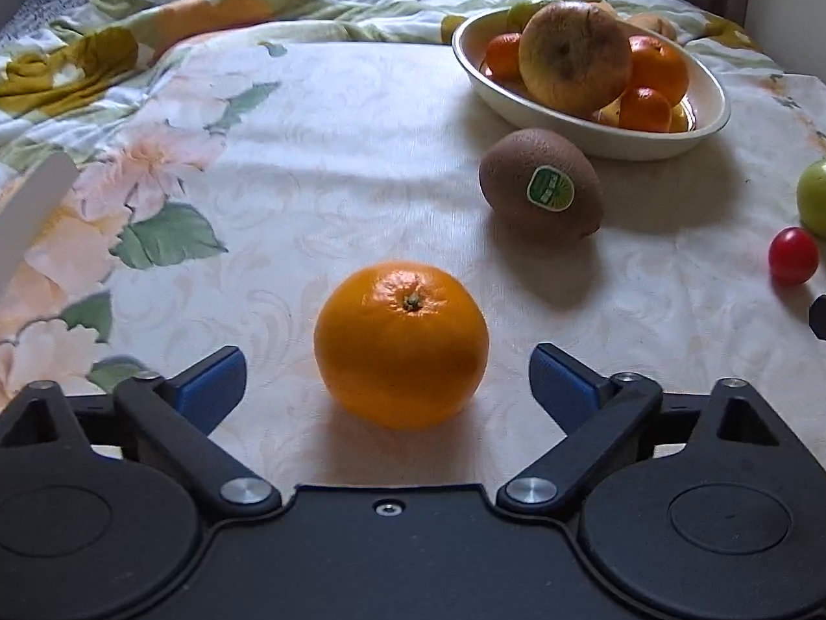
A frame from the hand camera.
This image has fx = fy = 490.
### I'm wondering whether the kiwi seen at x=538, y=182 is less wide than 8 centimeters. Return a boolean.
True

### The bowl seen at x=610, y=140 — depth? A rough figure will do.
About 23 centimeters from the camera.

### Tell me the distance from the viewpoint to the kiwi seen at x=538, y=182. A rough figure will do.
About 20 centimeters from the camera.

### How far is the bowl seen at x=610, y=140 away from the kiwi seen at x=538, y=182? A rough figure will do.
About 7 centimeters.

